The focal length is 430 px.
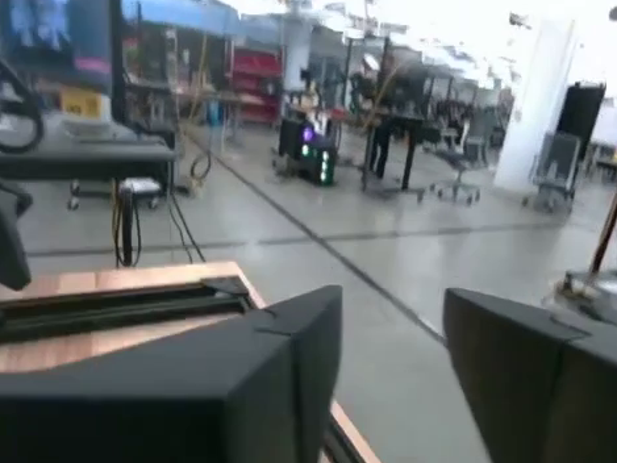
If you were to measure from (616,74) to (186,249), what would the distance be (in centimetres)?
501.9

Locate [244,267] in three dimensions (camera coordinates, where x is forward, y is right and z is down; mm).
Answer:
(2737, -395, 227)

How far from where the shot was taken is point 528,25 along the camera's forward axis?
4.783 m

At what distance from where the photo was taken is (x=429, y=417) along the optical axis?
1653mm

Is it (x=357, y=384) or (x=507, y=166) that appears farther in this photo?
(x=507, y=166)

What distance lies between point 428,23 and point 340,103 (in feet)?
4.593

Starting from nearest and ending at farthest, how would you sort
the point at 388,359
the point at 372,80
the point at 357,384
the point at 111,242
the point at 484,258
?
1. the point at 357,384
2. the point at 388,359
3. the point at 111,242
4. the point at 484,258
5. the point at 372,80

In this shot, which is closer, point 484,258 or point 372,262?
point 372,262

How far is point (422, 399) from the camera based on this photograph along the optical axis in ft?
5.732

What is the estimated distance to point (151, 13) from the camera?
435.5 cm

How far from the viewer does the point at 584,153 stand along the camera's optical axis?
495.8 centimetres

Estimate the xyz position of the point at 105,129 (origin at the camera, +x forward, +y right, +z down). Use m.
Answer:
(1.094, -0.489, -0.249)

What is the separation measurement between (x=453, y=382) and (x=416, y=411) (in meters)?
0.300

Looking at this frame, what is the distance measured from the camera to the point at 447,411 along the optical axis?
169.2 cm

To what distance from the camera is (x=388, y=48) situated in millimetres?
4929

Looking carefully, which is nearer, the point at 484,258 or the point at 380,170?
the point at 484,258

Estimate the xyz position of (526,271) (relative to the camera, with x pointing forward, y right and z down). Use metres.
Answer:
(3.210, 1.736, 0.320)

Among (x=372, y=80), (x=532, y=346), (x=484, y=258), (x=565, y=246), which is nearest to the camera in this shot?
(x=532, y=346)

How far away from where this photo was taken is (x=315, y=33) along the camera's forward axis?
16.362ft

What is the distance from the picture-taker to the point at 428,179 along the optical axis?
213.63 inches

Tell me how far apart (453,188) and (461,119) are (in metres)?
0.869

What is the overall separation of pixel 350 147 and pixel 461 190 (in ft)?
4.979

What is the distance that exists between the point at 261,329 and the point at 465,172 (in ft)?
19.806
